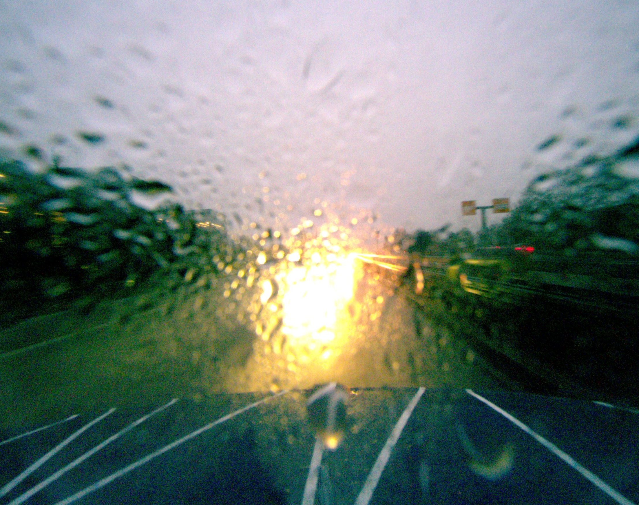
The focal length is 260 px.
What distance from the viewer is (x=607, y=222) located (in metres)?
26.2

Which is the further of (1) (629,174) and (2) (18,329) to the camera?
(1) (629,174)

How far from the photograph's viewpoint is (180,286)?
16.8 meters

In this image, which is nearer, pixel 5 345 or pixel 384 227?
pixel 5 345

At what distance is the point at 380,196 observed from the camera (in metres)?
23.6

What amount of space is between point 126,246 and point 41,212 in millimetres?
7994

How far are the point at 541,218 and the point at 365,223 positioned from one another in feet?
129

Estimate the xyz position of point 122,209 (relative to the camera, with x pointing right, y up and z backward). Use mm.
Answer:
(-21211, 4638, -30112)

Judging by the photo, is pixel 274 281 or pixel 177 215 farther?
pixel 177 215

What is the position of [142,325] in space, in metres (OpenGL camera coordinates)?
(-4.55, -1.88, -7.09)

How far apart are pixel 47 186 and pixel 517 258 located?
33.8 metres

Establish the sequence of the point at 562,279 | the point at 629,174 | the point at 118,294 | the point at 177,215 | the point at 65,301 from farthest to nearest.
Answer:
the point at 177,215 → the point at 629,174 → the point at 118,294 → the point at 65,301 → the point at 562,279

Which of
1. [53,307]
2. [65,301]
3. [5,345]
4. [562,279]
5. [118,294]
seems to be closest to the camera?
[562,279]

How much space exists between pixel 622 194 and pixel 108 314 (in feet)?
162

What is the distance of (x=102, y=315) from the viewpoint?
878 cm

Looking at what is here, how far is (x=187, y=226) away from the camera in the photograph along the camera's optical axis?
48615mm

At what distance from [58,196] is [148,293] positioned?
17951 millimetres

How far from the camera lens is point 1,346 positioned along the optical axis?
6.05 meters

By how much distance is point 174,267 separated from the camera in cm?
4004

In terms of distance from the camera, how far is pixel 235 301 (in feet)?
33.6

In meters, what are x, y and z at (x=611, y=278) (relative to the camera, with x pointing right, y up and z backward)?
(3.58, -0.32, -3.01)

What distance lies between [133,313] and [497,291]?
10544 millimetres

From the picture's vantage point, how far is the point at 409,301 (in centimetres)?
867
